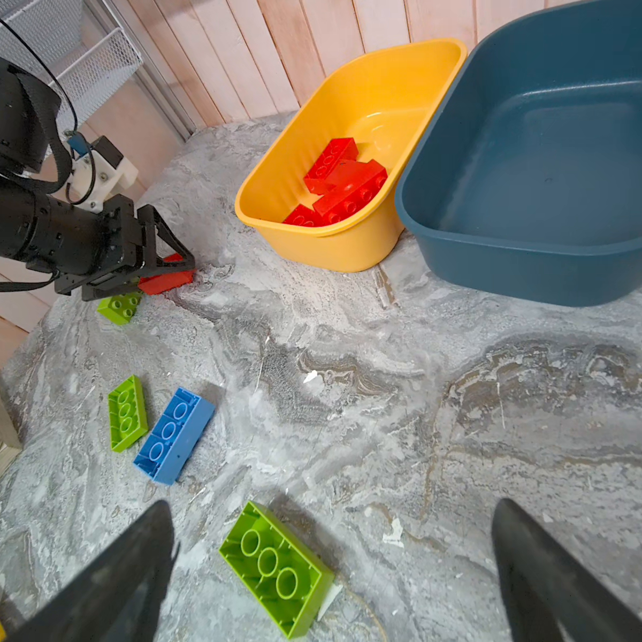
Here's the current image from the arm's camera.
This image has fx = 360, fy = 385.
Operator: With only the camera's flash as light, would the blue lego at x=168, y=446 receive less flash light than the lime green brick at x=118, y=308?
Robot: no
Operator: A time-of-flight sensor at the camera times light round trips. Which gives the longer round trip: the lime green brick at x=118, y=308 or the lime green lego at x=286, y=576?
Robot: the lime green brick
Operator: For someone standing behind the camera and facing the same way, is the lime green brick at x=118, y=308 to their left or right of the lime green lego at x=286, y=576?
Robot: left
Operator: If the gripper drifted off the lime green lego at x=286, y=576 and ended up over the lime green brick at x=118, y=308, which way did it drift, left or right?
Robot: left
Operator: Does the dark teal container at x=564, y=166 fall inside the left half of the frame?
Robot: no
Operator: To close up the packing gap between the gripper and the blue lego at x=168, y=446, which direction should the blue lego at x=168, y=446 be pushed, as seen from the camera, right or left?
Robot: right
